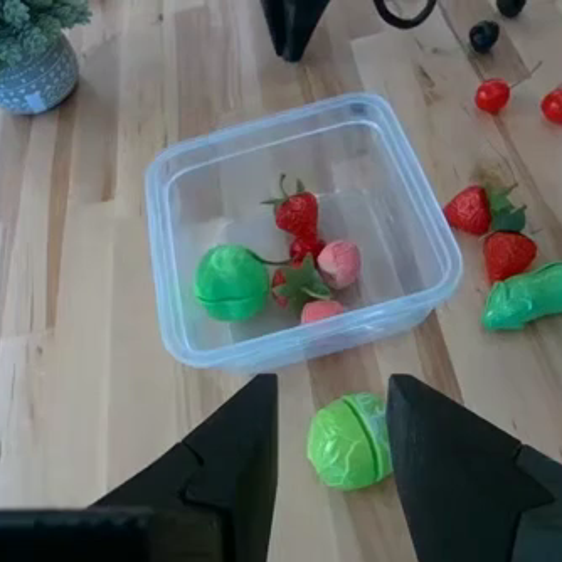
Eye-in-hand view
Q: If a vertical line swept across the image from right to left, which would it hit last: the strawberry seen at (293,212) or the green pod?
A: The strawberry.
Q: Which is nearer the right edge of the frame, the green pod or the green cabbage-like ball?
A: The green pod.
